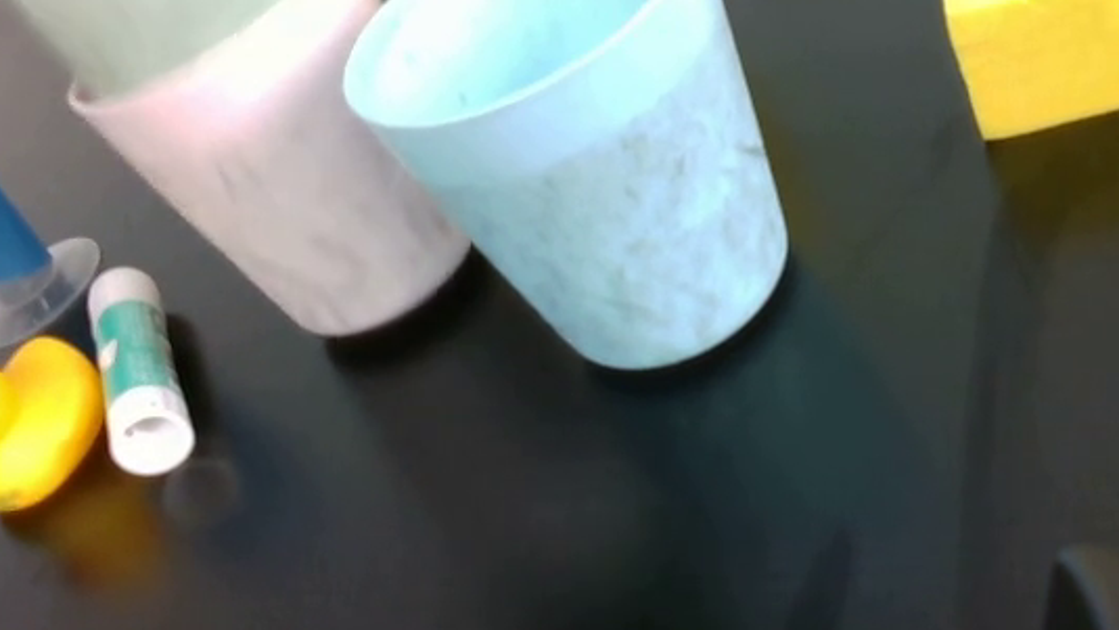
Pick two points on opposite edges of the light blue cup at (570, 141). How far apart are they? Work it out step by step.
True size ≈ 6.3 cm
Opposite edges: (425, 184), (748, 90)
Size in the image = sqrt((748 - 425)^2 + (184 - 90)^2) = 336 px
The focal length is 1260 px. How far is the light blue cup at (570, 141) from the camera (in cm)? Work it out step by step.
Distance = focal length * true size / size in the image = 1260 * 6.3 / 336 = 23.6 cm
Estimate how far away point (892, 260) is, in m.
0.251
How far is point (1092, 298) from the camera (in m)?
0.224
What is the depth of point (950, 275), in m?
0.242
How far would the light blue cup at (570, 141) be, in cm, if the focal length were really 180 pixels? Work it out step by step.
Distance = focal length * true size / size in the image = 180 * 6.3 / 336 = 3.4 cm
